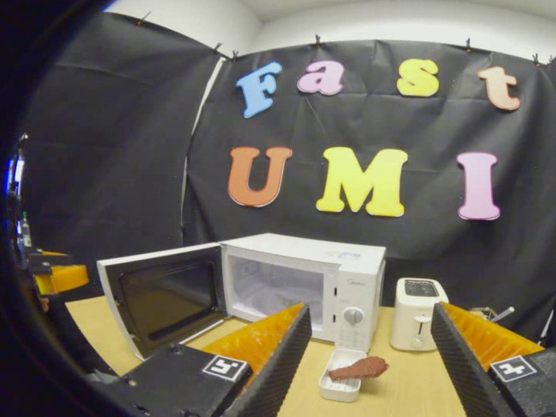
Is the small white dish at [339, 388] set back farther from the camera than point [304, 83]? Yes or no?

No.

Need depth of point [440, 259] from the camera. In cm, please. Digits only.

76.1

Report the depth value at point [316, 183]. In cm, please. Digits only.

105.1

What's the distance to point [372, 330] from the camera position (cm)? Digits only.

48.9

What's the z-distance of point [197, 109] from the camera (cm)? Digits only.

124.2

